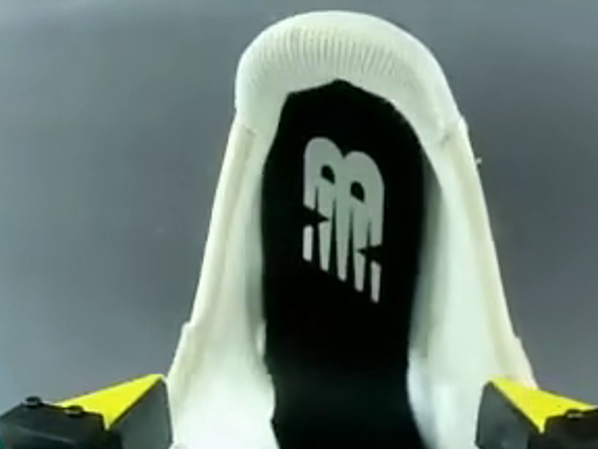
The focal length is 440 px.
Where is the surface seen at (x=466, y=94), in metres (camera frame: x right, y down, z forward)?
(0.076, -0.060, 0.184)

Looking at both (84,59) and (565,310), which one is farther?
(84,59)

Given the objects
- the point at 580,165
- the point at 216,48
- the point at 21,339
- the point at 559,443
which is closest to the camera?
the point at 559,443

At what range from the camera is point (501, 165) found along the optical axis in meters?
0.18

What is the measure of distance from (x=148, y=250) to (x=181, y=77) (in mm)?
88

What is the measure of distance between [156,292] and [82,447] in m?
0.15

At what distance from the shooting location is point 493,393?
3.79 inches

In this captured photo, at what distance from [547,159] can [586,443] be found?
15.2cm

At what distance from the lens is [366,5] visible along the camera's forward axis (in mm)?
190

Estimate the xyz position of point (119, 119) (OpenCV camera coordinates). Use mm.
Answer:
(-96, -55, 215)

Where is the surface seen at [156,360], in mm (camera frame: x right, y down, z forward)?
(-76, 72, 217)

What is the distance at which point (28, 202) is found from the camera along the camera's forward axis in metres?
0.23

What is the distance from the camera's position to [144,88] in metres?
0.21

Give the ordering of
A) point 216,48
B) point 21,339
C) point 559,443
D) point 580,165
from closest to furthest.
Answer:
1. point 559,443
2. point 580,165
3. point 216,48
4. point 21,339

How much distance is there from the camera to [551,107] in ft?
0.58

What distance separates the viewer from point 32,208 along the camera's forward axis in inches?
8.98

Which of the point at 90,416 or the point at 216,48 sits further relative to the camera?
the point at 216,48

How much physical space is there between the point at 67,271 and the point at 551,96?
27.0cm

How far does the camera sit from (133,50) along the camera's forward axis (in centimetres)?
21.2

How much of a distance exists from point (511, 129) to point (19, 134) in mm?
276

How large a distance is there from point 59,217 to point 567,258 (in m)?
0.27

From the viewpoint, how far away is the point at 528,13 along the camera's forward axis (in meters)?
0.18

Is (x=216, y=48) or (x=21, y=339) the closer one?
(x=216, y=48)
